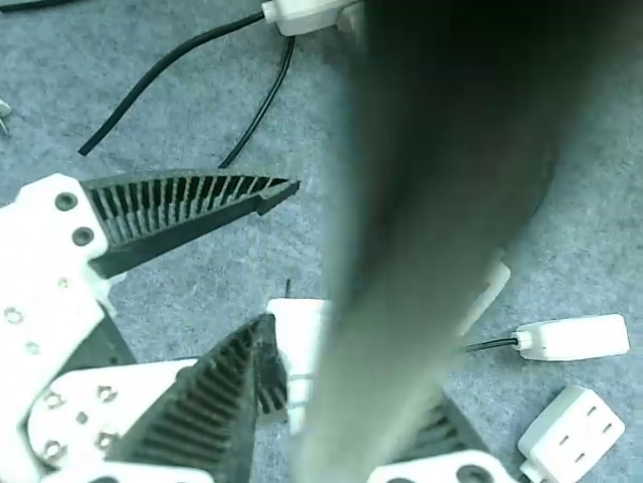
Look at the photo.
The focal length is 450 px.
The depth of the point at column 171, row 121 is 10 inches.
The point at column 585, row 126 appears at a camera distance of 12 inches.
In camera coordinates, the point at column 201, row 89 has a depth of 10 inches.
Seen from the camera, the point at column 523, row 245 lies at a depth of 11 inches.
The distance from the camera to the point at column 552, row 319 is 11 inches.
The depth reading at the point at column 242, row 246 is 10 inches.
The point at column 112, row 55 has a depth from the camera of 10 inches.
